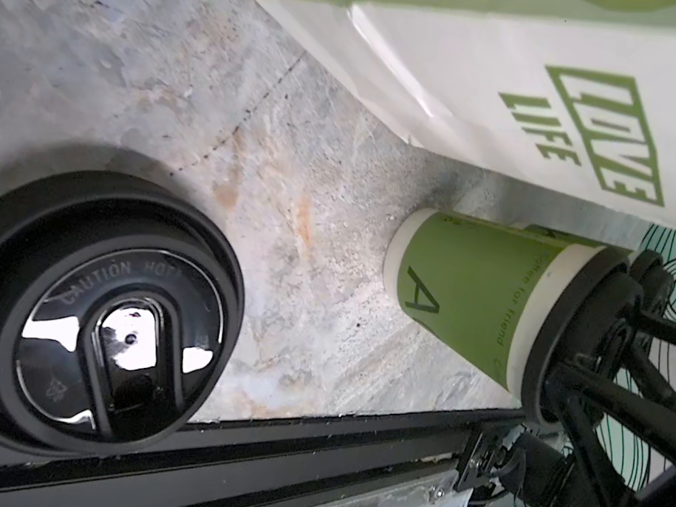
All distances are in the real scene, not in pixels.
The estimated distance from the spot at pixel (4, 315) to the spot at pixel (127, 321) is 3.1 centimetres.
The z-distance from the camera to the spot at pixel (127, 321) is 17.2 centimetres.
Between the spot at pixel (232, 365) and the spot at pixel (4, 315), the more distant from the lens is the spot at pixel (232, 365).
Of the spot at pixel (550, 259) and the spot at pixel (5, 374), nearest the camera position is the spot at pixel (5, 374).
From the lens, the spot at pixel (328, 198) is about 24.7 centimetres away.
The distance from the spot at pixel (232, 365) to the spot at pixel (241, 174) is 8.5 centimetres.
